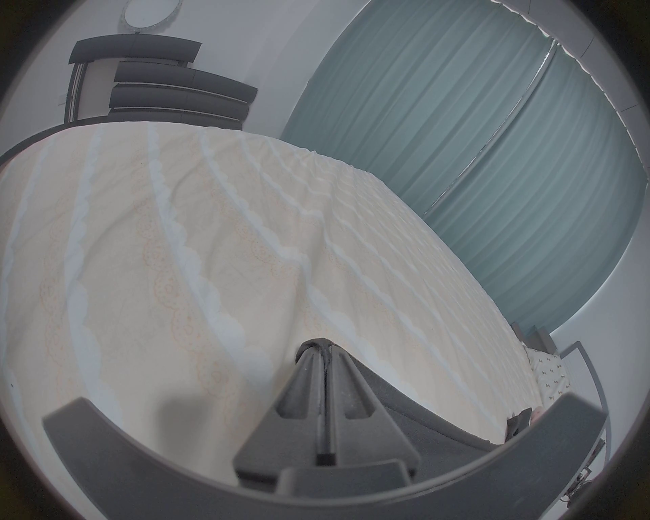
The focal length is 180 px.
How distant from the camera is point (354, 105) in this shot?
48.16 inches

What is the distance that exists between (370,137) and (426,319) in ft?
5.080

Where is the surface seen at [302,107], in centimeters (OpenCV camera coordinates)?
(-22.9, -160.5, 147.7)

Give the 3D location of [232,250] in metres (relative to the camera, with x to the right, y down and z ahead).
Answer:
(-0.072, -0.007, 0.127)

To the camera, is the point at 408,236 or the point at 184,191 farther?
the point at 408,236

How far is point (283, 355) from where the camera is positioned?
0.315 ft

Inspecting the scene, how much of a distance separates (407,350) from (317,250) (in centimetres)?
13.8

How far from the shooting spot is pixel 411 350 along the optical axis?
0.507ft

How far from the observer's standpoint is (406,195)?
4.077 feet

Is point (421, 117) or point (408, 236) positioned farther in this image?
point (421, 117)

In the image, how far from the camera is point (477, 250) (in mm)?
1048

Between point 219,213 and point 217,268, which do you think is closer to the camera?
point 217,268

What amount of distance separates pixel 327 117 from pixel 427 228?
1.432 metres

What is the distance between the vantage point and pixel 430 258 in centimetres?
43.2

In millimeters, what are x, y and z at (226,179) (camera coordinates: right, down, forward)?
(-119, -98, 186)

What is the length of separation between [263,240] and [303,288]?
5.7 cm

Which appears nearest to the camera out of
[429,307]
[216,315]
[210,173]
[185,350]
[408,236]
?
[185,350]

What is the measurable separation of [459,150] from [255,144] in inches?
54.65

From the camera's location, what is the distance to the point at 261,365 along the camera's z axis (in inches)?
3.38

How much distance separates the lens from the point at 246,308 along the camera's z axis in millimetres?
104

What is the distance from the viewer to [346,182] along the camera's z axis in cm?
46.7

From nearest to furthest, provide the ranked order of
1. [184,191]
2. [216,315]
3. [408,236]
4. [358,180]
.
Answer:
[216,315], [184,191], [408,236], [358,180]
